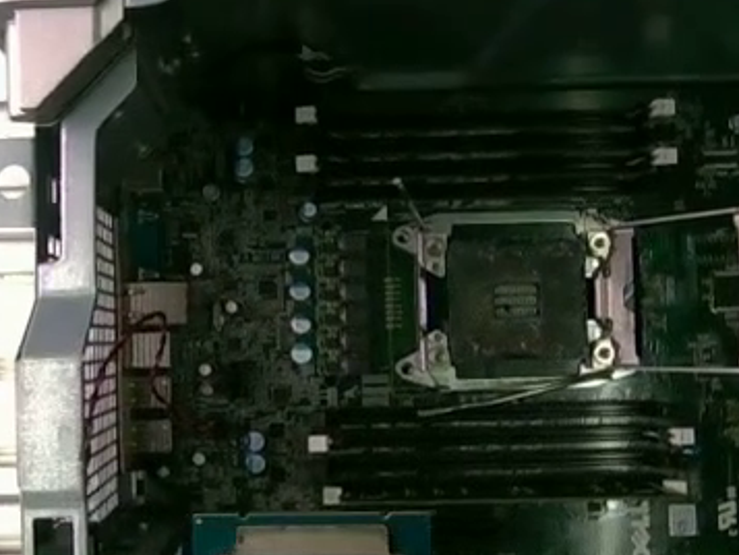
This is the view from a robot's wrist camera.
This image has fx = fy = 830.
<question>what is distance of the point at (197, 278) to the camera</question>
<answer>Approximately 345mm.</answer>
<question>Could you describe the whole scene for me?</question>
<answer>This is a view down into a computer, showing a dark motherboard with a processor socket held in a metal frame and covered by a black piece. Long memory slots with white end clips run above and below the socket, and small round capacitors sit to its left. A silver metal case frame with a grille and a thin red wire is on the left, and part of a chip with a green edge and a metal top shows at the bottom.</answer>
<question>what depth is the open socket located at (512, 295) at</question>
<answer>The camera is 358mm from the open socket located at (512, 295).</answer>
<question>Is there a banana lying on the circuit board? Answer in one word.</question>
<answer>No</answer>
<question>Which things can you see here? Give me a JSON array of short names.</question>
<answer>["motherboard", "CPU socket", "memory slots", "capacitors", "metal levers", "red wire", "metal case frame", "green-edged chip"]</answer>
